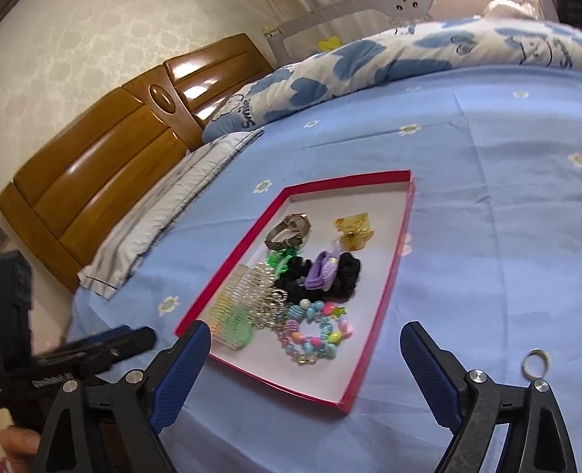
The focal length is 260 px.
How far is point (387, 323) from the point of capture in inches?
7.52

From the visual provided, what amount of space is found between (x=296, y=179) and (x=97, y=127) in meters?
0.951

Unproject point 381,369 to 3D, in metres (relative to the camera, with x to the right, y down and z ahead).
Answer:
(0.066, 0.097, 0.163)

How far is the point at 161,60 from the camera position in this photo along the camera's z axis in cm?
103.7

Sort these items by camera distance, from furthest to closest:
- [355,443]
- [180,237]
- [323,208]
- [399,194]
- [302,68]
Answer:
[302,68], [180,237], [323,208], [399,194], [355,443]

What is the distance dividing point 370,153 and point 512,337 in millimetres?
376

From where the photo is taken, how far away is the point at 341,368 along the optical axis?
0.179m

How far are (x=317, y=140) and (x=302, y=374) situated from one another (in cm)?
52.3

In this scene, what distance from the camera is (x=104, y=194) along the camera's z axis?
0.823 m

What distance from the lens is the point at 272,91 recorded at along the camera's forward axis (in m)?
0.907

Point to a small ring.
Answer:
(536, 364)

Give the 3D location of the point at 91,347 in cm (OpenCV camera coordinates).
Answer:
(-12.9, 6.8, 11.7)

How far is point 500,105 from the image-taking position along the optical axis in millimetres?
347

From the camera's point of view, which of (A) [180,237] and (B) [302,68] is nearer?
(A) [180,237]

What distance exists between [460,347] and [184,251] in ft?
1.584

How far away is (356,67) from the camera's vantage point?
0.736 meters

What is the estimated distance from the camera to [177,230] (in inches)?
23.56

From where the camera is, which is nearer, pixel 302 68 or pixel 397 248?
pixel 397 248

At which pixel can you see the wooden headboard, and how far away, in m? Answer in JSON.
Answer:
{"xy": [101, 174], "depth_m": 0.814}

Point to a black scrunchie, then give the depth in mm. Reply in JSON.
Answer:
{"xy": [347, 276], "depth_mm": 226}
